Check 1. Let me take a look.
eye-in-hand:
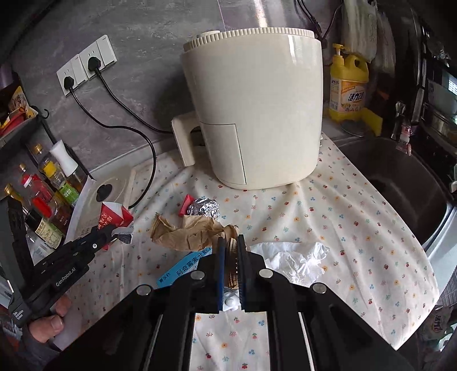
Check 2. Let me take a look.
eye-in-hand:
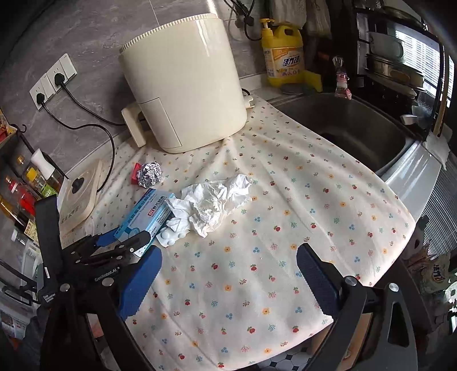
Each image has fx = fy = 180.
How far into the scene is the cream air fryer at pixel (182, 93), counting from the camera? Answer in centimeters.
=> 24.7
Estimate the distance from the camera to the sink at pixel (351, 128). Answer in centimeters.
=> 43.2
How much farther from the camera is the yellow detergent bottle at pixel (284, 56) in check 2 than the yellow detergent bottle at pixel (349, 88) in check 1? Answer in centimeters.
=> 5.6
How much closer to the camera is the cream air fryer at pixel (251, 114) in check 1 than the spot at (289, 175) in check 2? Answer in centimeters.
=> 5.3
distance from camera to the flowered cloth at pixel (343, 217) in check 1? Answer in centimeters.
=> 23.5
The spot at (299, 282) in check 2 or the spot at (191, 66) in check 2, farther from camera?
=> spot at (191, 66) in check 2
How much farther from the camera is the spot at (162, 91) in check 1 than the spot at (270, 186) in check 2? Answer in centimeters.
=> 9.8
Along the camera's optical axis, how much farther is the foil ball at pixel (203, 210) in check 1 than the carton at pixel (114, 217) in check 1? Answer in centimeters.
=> 7.8
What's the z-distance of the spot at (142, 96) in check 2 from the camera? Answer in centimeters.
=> 24.2
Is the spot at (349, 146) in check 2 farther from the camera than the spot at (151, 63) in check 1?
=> yep
